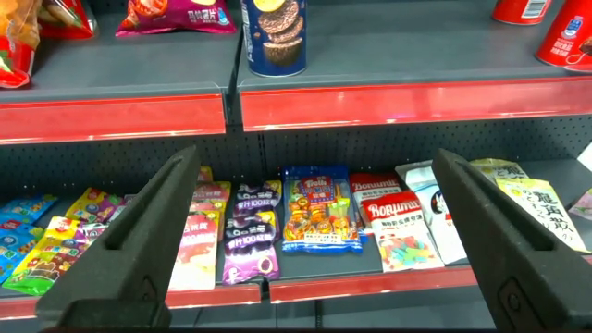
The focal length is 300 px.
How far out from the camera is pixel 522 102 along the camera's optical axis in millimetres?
311

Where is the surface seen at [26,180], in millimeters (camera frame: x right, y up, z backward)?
(-661, -13, -724)

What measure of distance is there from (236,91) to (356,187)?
494mm

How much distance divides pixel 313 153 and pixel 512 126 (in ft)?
1.677

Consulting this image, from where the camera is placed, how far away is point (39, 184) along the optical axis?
734 mm

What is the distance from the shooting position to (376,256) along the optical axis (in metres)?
0.613

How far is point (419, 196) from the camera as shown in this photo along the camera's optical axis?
0.670m

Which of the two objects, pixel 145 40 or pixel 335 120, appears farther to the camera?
pixel 145 40

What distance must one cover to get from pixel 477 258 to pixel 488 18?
50.3cm

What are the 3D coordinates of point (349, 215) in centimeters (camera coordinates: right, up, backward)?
(11.4, -9.0, -65.4)

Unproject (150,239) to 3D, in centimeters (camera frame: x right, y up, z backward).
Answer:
(-4.1, -1.8, -8.3)

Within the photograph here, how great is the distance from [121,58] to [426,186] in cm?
62.5

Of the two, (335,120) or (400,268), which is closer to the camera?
(335,120)

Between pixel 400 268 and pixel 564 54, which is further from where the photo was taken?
pixel 400 268

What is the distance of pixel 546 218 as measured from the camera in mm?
654

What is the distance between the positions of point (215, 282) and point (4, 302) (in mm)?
390

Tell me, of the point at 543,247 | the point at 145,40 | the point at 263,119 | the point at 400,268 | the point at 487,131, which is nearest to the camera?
the point at 543,247

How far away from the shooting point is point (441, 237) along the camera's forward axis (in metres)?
0.626

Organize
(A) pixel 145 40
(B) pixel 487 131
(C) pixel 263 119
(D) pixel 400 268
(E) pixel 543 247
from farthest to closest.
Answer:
1. (B) pixel 487 131
2. (D) pixel 400 268
3. (A) pixel 145 40
4. (C) pixel 263 119
5. (E) pixel 543 247

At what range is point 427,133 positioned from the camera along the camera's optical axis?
0.739 metres

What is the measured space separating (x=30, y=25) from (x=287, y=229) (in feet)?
1.630

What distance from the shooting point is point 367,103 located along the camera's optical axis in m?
0.301

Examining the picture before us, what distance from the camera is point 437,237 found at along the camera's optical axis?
24.72 inches
